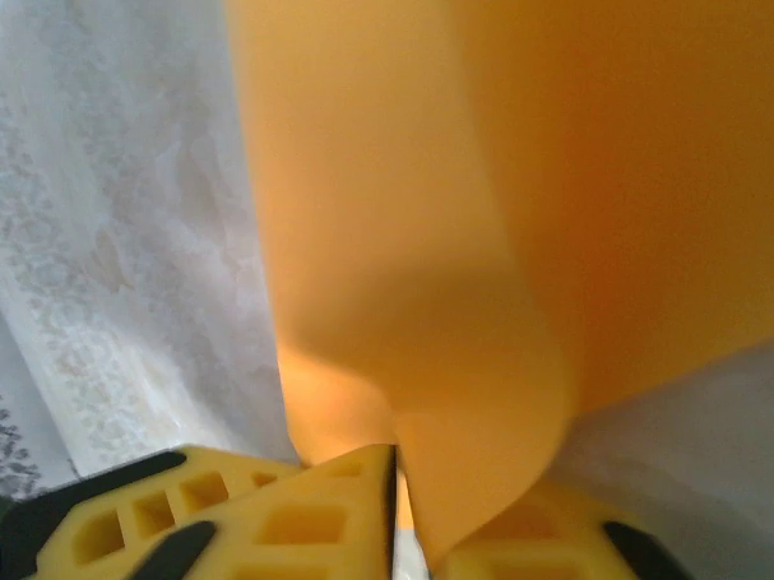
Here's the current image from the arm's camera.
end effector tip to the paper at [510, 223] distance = 0.051 m
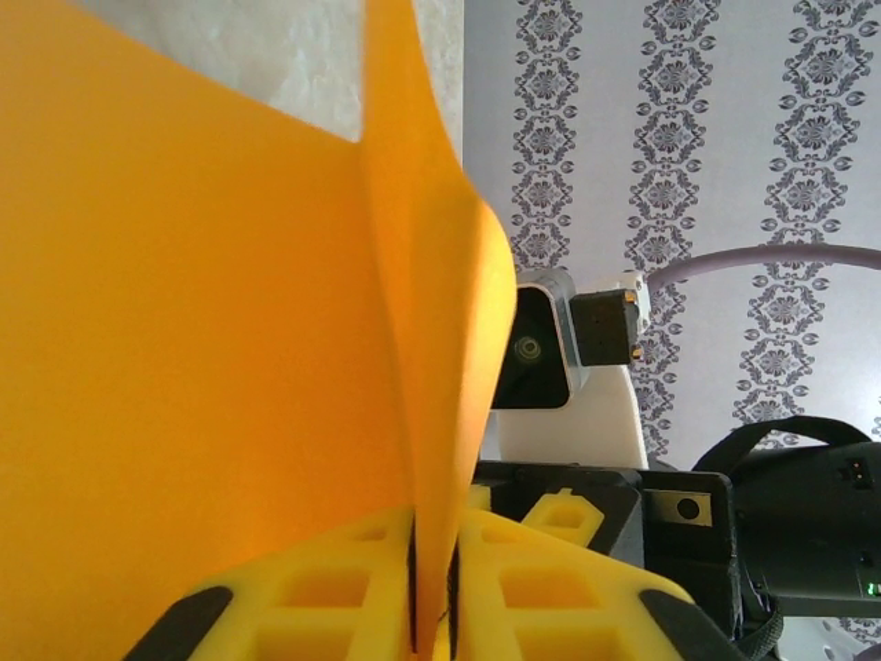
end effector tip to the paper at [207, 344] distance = 0.122 m
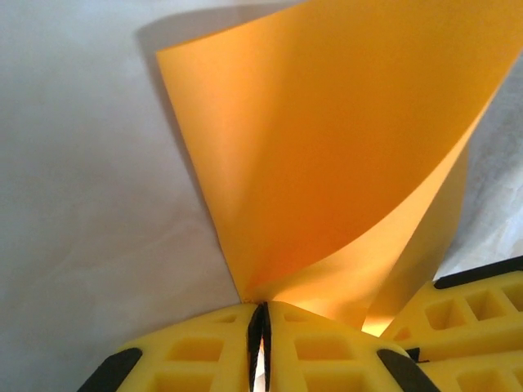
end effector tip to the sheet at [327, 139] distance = 0.054 m
